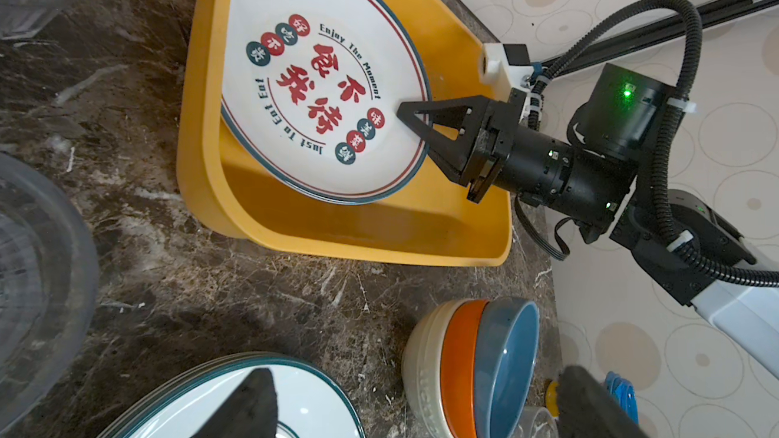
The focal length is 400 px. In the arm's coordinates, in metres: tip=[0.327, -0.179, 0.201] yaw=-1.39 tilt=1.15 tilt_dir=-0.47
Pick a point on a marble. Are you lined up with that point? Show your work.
Marble: at (69, 99)
Going straight down, the gripper lands at: (105, 354)
Error right in the image ≈ -0.042 m
Error up in the image ≈ 0.119 m
Image right, in the arm's axes = (cos(yaw), sin(yaw)) = (cos(-1.39), sin(-1.39)) = (0.180, -0.984)
Image up, in the arm's axes = (-sin(yaw), cos(yaw)) = (0.984, 0.180)
Move = error right · image right + error up · image up = -0.042 · (0.180, -0.984) + 0.119 · (0.984, 0.180) = (0.110, 0.063) m
New position = tip + move = (0.327, -0.179) + (0.110, 0.063) = (0.437, -0.116) m
Distance to move = √(0.110² + 0.063²) = 0.127 m
Lined up (within 0.02 m)? 0.127 ≥ 0.02, so no
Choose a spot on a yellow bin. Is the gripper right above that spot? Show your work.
Yellow bin: at (422, 227)
Going straight down, the gripper lands at: (105, 354)
Error right in the image ≈ 0.264 m
Error up in the image ≈ 0.101 m
Image right, in the arm's axes = (cos(yaw), sin(yaw)) = (cos(-1.39), sin(-1.39)) = (0.180, -0.984)
Image up, in the arm's axes = (-sin(yaw), cos(yaw)) = (0.984, 0.180)
Move = error right · image right + error up · image up = 0.264 · (0.180, -0.984) + 0.101 · (0.984, 0.180) = (0.147, -0.242) m
New position = tip + move = (0.327, -0.179) + (0.147, -0.242) = (0.474, -0.421) m
Distance to move = √(0.147² + (-0.242)²) = 0.283 m
Lined up (within 0.02 m)? 0.283 ≥ 0.02, so no
